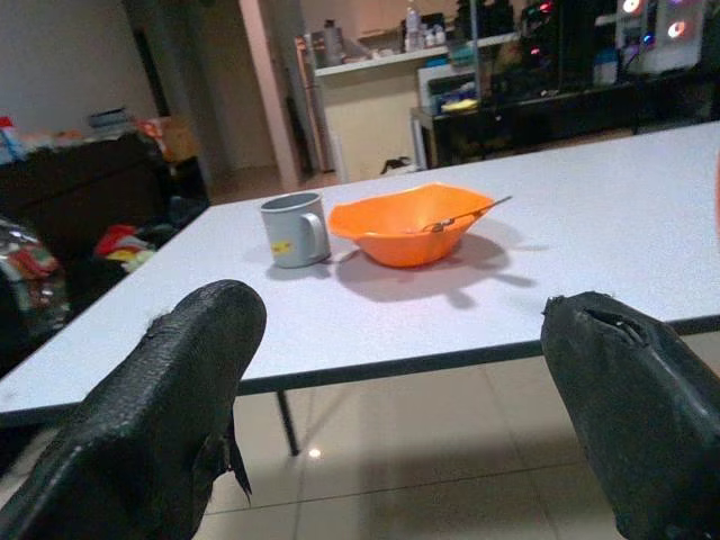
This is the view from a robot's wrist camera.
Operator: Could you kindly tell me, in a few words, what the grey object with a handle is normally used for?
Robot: Holding drinks
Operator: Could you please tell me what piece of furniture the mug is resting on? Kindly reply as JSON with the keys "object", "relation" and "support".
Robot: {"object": "mug", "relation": "on", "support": "table"}
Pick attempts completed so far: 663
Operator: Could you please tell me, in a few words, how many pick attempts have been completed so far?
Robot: 663 pick attempts
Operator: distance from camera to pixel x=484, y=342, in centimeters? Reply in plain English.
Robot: That's 37.5 cm.
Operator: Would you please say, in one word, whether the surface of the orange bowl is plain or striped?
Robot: Plain
